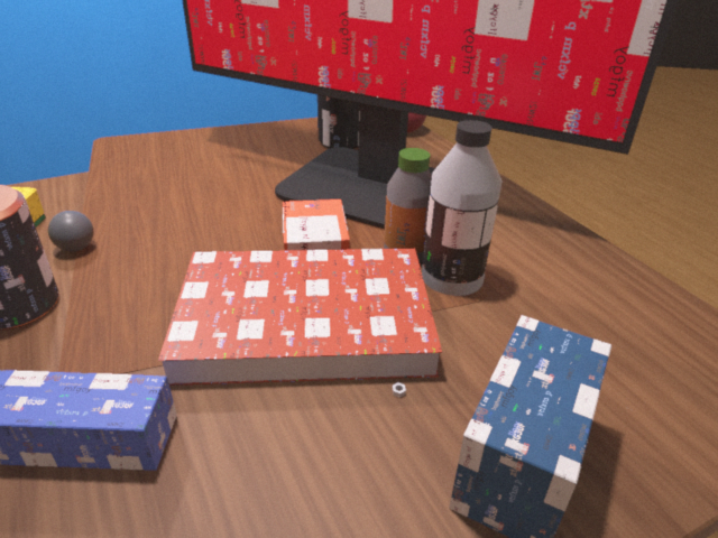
The actual distance between the surface at (199, 346) and the book @ (301, 318) is close to 0.085 m.
From where the picture was taken, the bottle @ (461, 213) is about 0.493 m away.
The picture puts the box @ (314, 225) at a depth of 0.598 m.
A straight line from the surface at (553, 466) to the bottle @ (461, 213) would be 0.247 m long.
Out of the book @ (301, 318) and the surface at (496, 135), the one further from the camera is the surface at (496, 135).
Relative to the camera, the surface at (226, 373) sits at a depth of 0.441 m.
Looking through the camera, the surface at (199, 346) is about 0.439 m away.
